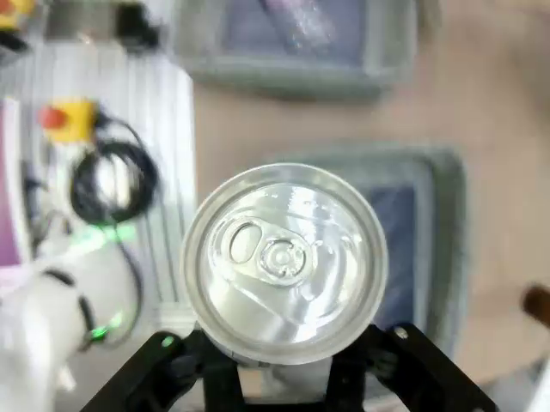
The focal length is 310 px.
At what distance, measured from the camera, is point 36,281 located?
301mm

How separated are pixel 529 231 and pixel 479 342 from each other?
0.597 ft

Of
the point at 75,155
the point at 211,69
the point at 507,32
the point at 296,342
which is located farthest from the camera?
the point at 75,155

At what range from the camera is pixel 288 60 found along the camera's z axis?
317mm

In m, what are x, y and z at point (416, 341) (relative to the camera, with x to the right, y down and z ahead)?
(0.048, 0.044, 0.092)

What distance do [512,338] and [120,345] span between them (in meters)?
0.701

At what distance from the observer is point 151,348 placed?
3.65 inches

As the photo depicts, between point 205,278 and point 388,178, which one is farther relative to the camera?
point 388,178

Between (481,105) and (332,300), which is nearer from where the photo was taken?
(332,300)

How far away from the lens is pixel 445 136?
0.330 meters

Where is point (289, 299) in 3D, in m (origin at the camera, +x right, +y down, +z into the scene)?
(0.004, 0.026, 0.090)

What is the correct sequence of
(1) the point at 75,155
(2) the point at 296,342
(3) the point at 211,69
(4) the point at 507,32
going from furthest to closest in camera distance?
(1) the point at 75,155 → (4) the point at 507,32 → (3) the point at 211,69 → (2) the point at 296,342

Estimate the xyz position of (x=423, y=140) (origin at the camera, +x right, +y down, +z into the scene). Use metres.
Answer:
(0.173, -0.084, 0.331)

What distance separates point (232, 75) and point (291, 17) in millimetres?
131

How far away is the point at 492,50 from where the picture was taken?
310 mm

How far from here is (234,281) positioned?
9.3 centimetres

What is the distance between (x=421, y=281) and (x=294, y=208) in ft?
1.029

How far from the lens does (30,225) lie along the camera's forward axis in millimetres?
476

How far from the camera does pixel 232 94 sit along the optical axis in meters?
0.326

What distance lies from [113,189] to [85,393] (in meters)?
0.496

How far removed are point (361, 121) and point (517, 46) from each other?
29.4 centimetres

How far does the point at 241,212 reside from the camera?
0.099 meters

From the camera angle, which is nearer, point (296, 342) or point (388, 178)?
point (296, 342)
